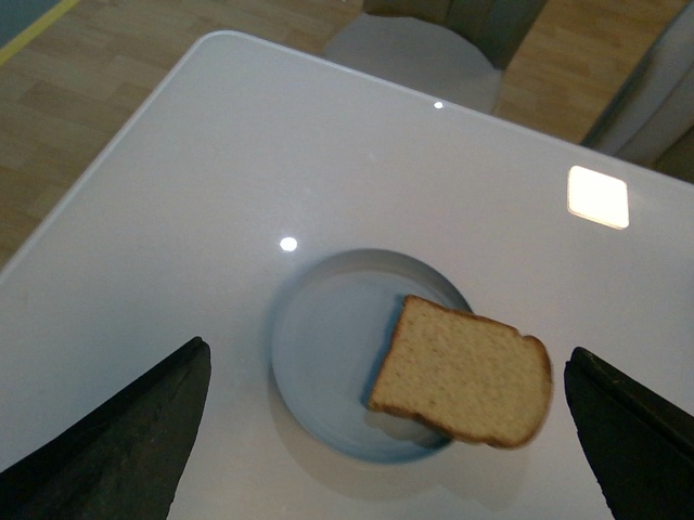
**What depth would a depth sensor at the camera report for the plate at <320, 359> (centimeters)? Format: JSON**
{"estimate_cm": 39.9}

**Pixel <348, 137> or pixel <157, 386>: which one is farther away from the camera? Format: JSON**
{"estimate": "pixel <348, 137>"}

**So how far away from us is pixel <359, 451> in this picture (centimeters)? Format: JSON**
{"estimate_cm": 36.1}

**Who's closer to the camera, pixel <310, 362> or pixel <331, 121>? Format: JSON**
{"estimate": "pixel <310, 362>"}

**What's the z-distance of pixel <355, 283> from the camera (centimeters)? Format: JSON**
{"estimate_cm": 44.8}

